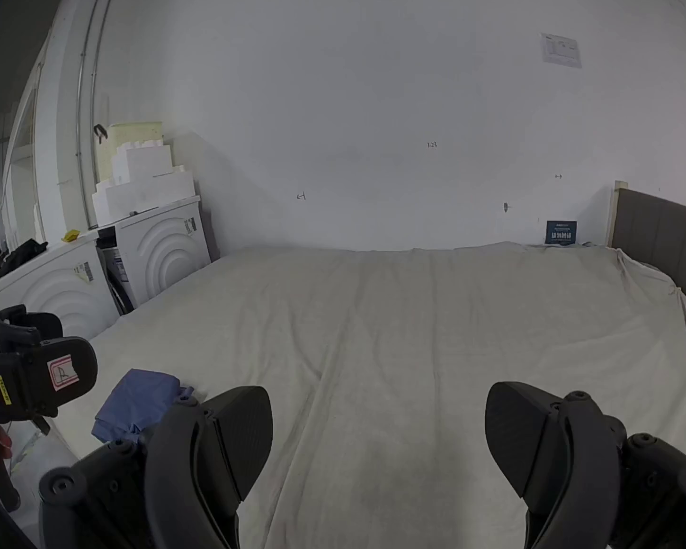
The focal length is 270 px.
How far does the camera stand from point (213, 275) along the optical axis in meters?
1.098

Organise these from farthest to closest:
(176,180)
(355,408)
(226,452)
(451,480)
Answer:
(176,180), (355,408), (451,480), (226,452)

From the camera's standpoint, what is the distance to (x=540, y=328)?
20.32 inches

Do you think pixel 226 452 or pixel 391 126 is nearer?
pixel 226 452

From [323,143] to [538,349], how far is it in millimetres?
1179

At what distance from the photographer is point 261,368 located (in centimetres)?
55.3

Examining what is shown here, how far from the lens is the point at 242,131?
4.121 ft

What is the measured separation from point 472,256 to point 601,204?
2.635 feet

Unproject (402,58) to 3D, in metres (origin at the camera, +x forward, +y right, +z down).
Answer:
(0.920, 0.230, -0.954)

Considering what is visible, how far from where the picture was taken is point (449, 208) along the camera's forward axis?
1.132 m

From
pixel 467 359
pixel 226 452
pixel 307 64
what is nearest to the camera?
pixel 226 452

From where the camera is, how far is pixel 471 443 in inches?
12.88

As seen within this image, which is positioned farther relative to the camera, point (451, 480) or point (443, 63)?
point (443, 63)

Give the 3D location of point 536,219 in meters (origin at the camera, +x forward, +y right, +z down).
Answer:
(1.025, 0.899, -0.256)

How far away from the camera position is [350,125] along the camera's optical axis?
43.70 inches

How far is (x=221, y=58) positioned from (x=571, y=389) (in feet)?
6.473

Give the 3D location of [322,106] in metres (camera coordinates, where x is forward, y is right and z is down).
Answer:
(1.104, -0.120, -0.779)

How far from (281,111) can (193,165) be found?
67.6 centimetres

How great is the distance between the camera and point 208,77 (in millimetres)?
1175

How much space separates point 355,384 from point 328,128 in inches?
43.50

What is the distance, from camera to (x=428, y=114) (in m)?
0.997

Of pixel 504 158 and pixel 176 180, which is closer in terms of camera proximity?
pixel 504 158

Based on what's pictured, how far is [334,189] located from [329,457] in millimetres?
1128
